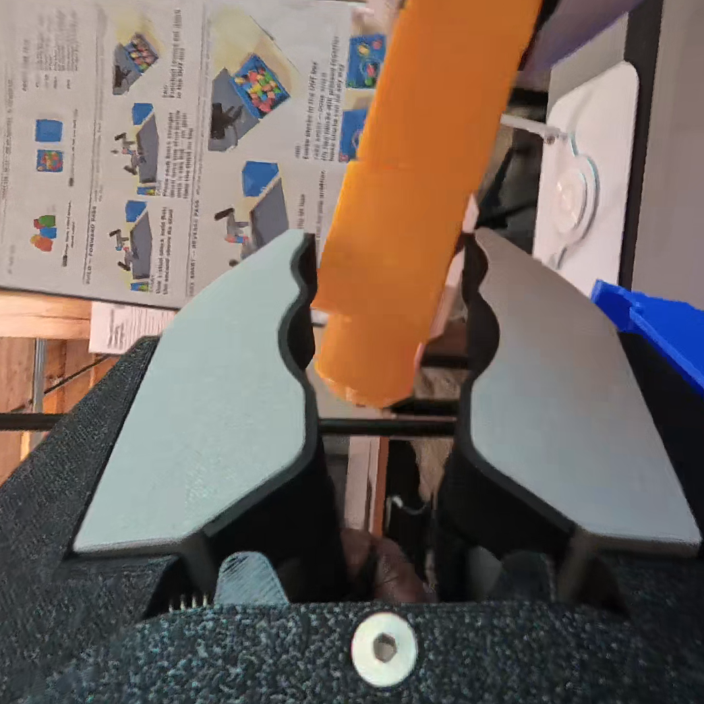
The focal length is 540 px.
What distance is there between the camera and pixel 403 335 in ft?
0.435

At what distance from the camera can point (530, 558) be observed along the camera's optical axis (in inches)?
2.49

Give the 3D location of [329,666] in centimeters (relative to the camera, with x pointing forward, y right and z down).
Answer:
(5.4, -0.1, 2.7)

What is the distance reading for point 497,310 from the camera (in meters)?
0.097

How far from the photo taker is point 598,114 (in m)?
0.453

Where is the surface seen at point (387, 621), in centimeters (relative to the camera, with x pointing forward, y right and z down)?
(5.6, 0.4, 2.5)

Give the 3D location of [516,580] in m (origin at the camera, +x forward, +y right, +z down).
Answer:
(0.061, 0.018, 0.023)

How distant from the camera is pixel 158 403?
85 mm

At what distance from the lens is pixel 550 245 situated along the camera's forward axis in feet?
1.752

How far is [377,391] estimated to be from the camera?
5.49 inches

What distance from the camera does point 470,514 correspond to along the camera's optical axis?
79 mm

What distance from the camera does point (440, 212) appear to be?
12.1 centimetres
